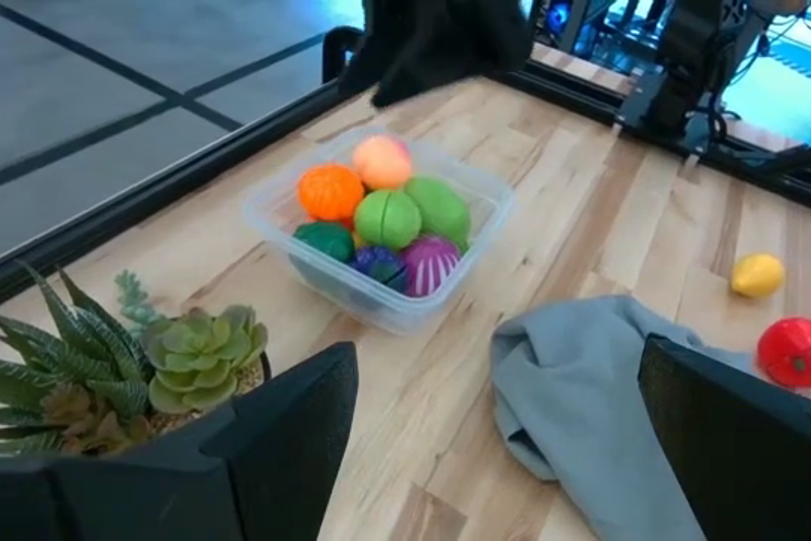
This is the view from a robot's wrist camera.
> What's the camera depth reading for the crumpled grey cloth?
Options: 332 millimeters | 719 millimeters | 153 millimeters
332 millimeters
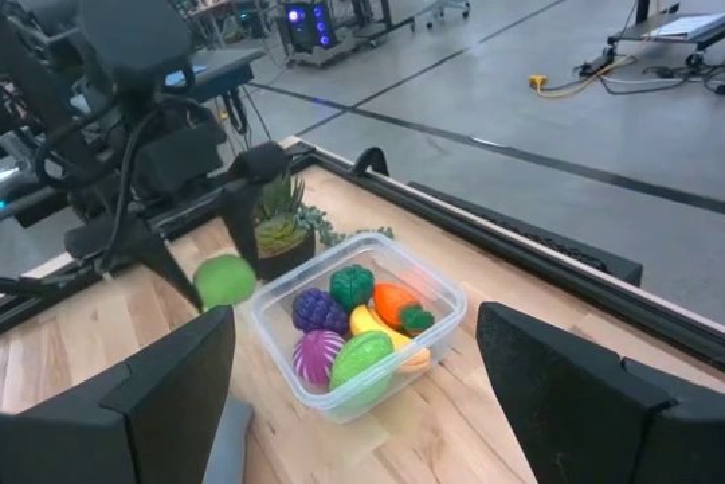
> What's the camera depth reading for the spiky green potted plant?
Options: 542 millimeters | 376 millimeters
542 millimeters
